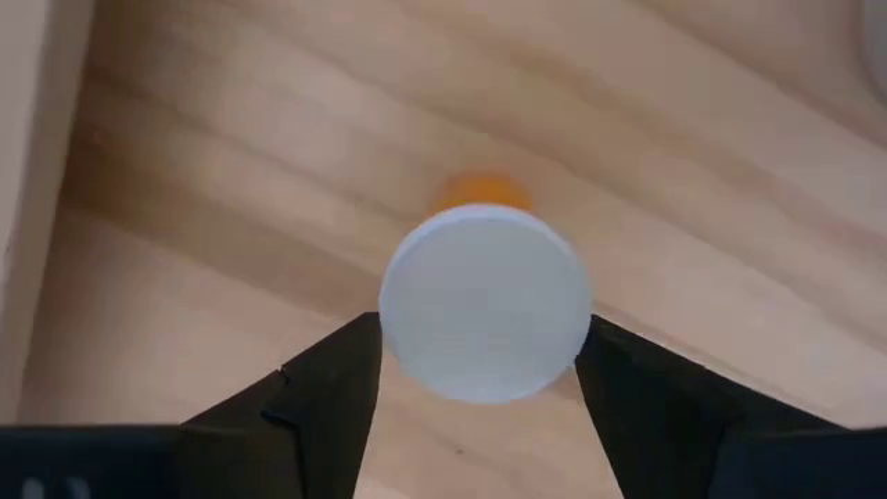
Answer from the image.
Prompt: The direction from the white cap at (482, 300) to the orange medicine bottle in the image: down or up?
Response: up

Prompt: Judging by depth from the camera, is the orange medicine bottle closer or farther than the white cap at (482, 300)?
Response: farther

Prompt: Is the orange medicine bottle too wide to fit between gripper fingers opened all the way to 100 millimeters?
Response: no

